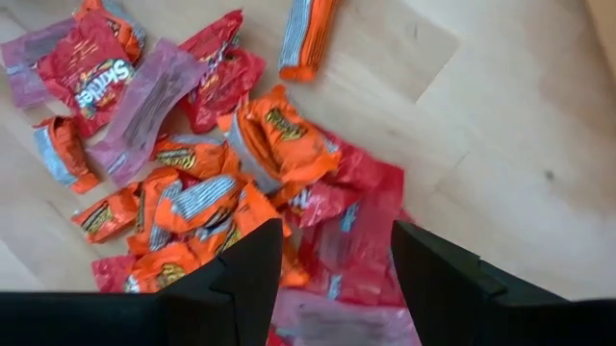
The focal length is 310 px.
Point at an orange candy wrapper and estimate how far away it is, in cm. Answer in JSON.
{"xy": [56, 135], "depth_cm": 25.5}
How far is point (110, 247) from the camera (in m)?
0.271
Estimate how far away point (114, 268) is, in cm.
24.1
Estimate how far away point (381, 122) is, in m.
0.211
